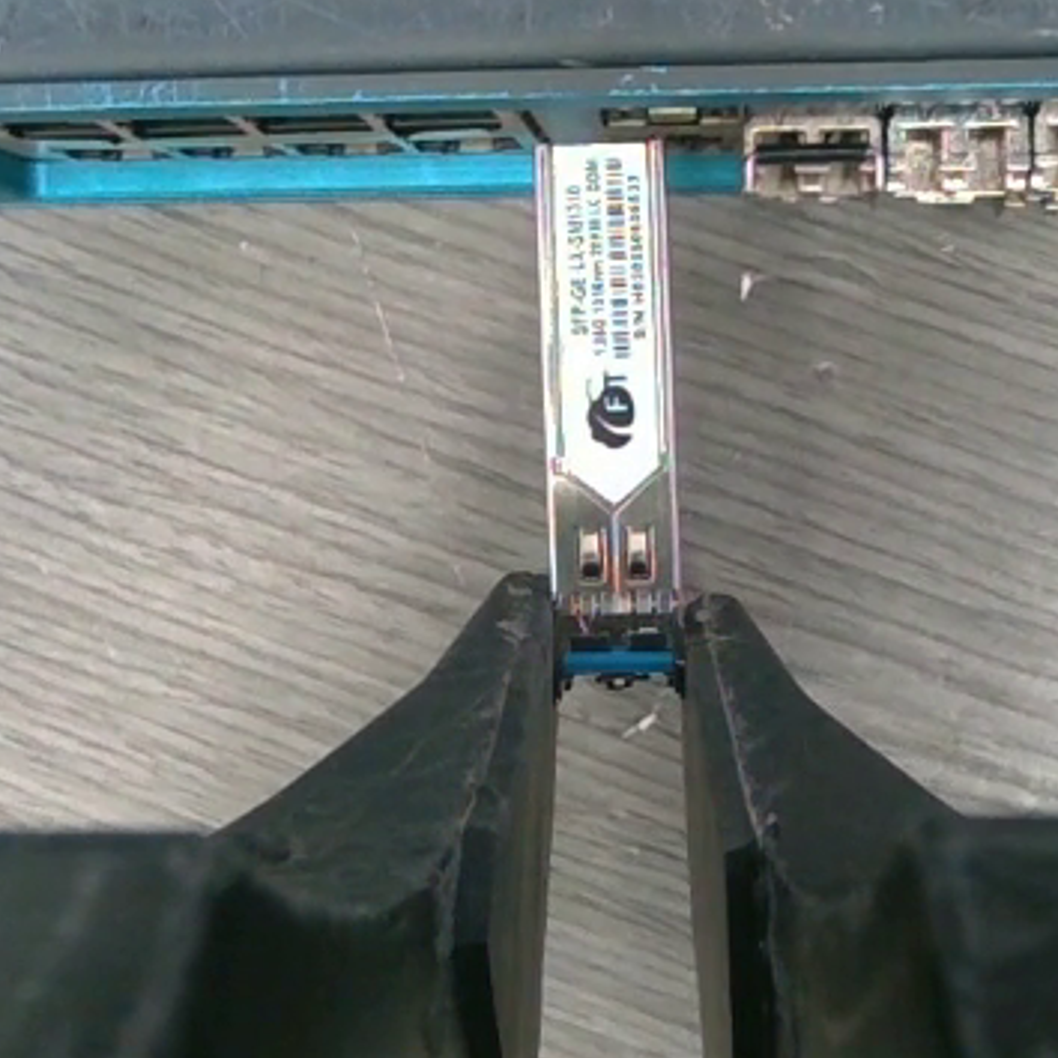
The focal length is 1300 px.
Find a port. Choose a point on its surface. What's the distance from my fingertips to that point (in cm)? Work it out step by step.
Where the fingertips would meet: pixel (620, 622), depth ≈ 14.9 cm
Port: pixel (808, 147), depth ≈ 12.6 cm
Ahead = object depth − fingertip depth = 12.6 − 14.9 = -2.3 cm
Right of the fingertips ≈ 1.9 cm
Down from the fingertips ≈ -4.9 cm
Straight-line distance = √(ahead² + right² + down²) = √((-2.3)² + 1.9² + (-4.9)²) = 5.7 cm
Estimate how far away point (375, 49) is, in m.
0.119
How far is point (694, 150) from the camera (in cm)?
13.6
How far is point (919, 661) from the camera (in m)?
0.160
